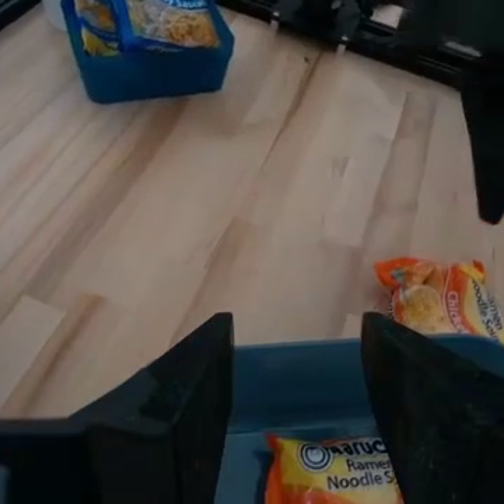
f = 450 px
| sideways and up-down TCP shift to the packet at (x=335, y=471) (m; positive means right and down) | [0.040, 0.192] |
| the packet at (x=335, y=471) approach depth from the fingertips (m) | 0.147 |
